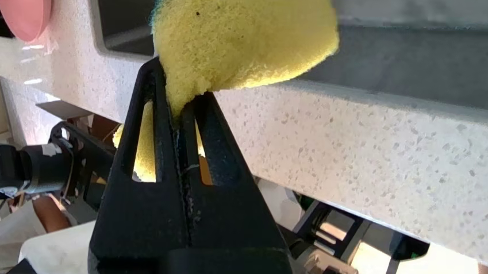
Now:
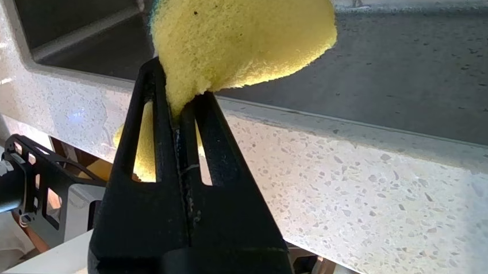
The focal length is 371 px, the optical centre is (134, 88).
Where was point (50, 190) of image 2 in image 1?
[95, 174]
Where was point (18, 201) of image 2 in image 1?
[61, 183]
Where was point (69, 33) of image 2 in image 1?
[137, 27]
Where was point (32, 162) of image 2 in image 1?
[79, 147]
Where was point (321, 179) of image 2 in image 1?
[395, 149]
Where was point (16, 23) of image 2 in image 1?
[95, 11]
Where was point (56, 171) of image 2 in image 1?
[103, 154]
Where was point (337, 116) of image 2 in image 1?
[414, 95]
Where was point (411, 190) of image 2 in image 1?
[484, 156]
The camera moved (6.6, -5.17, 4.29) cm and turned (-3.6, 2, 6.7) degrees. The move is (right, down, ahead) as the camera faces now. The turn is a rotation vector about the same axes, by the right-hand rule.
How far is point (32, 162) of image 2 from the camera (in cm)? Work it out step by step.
Same point in image 1: (79, 147)
Lens distortion: small
Without the rotation = (79, 147) rotated by (3.6, -2, -6.7) degrees = (72, 130)
Shift in x = 72 - 32 = 40 px
Pixels from centre = 72 - 134 = -62 px
Depth = (focal length * move right - pixels from centre * move ahead) / shift = (371 * 6.6 - (-62) * 4.29) / 40 = (2448.6 - (-265.98)) / 40 = 2714.58 / 40 = 67.9 cm
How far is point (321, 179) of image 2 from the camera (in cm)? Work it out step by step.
Same point in image 1: (395, 149)
Lens distortion: small
Without the rotation = (395, 149) rotated by (3.6, -2, -6.7) degrees = (379, 95)
Shift in y = 95 - 179 = -84 px
Pixels from centre = 95 - 88 = 7 px
Depth = (focal length * move down - pixels from centre * move ahead) / shift = (371 * (-5.17) - 7 * 4.29) / (-84) = (-1918.07 - 30.03) / (-84) = -1948.1 / (-84) = 23.2 cm
